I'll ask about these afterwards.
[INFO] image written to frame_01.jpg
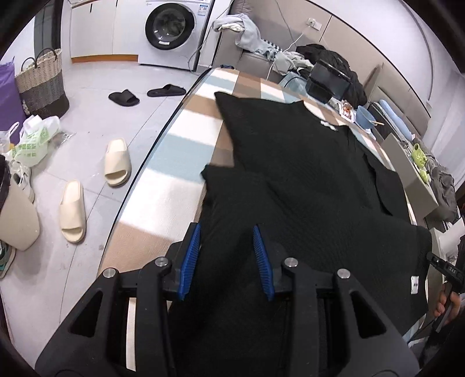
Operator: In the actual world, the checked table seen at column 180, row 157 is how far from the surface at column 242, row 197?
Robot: Approximately 3.4 inches
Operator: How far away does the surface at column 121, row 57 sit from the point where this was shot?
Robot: Approximately 58.0 inches
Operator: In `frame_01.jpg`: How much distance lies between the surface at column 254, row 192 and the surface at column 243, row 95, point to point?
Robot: Approximately 10.5 inches
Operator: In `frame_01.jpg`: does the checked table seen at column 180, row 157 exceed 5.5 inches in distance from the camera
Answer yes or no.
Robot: Yes
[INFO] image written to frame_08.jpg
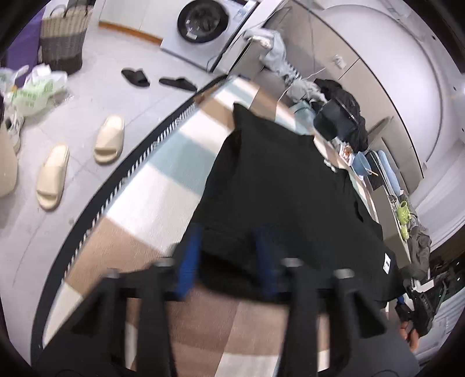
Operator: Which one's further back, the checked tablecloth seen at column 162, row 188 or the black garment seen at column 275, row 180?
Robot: The black garment
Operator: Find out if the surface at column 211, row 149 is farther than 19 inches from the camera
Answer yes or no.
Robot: No
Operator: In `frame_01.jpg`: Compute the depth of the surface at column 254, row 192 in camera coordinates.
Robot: Approximately 7.2 inches
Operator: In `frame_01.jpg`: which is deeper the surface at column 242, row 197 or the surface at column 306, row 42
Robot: The surface at column 306, row 42
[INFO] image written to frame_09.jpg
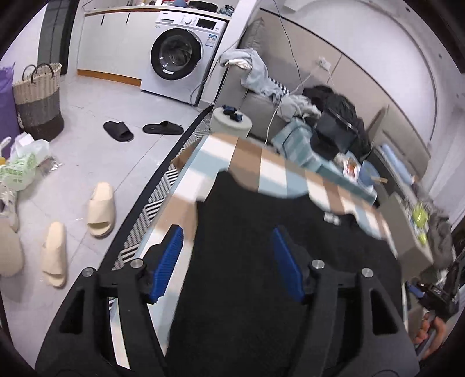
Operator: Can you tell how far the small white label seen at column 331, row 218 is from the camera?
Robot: Approximately 14.5 inches
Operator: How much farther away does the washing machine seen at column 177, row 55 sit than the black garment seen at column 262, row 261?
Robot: Approximately 43.7 inches
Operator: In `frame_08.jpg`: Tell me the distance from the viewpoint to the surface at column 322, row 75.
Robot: Approximately 71.7 inches
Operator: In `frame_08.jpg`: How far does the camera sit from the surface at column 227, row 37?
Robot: Approximately 50.0 inches
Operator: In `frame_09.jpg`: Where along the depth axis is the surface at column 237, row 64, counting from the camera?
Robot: Approximately 43.0 inches
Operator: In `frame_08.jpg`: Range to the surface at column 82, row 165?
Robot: Approximately 22.7 inches
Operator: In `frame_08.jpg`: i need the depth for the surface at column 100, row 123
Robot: Approximately 28.3 inches
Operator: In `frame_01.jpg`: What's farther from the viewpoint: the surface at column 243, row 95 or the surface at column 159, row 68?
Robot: The surface at column 159, row 68
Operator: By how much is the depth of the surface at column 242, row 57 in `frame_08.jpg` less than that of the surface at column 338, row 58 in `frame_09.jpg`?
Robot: 18.7 inches
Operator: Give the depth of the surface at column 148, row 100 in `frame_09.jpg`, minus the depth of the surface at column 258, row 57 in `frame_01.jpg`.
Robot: 12.5 inches
